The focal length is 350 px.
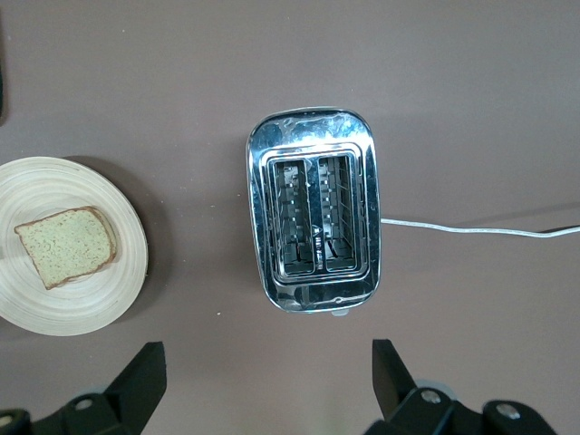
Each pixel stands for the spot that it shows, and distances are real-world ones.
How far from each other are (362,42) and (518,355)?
63.5 centimetres

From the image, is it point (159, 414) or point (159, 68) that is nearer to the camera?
point (159, 68)

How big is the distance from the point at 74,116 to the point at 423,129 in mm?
573

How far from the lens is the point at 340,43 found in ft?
1.807

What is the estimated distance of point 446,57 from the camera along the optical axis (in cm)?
55.6

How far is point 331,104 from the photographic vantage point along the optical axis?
56.9cm

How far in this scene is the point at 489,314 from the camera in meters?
0.641

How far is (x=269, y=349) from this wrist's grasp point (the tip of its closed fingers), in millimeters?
520

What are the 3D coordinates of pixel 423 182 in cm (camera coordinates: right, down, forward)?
(22.3, -6.2, 59.3)

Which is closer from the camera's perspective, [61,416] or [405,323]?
[61,416]

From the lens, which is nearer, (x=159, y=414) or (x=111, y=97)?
(x=111, y=97)

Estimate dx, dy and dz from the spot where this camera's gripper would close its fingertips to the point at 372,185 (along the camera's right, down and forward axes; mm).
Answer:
(106, -100, 256)

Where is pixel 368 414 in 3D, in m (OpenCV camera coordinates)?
(0.149, 0.382, 0.679)

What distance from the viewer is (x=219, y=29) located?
545 mm

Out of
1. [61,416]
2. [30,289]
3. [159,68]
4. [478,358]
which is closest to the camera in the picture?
[61,416]

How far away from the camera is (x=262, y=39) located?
21.60 inches

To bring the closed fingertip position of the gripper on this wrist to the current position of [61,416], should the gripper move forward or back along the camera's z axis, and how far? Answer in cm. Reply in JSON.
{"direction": "back", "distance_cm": 6.4}

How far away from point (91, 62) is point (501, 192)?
2.333ft

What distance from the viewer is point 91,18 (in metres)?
0.540

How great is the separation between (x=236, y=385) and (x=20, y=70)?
653mm

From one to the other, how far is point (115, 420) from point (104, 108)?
0.587 m

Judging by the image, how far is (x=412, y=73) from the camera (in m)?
0.560

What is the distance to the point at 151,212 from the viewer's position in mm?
602

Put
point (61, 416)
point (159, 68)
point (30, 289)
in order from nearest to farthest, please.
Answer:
point (61, 416) < point (159, 68) < point (30, 289)

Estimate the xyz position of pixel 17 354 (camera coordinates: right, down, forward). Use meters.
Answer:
(-0.513, 0.254, 0.650)

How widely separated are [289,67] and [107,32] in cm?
29.0

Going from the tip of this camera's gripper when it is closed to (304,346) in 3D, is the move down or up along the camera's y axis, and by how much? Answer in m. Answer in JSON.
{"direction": "down", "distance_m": 0.177}
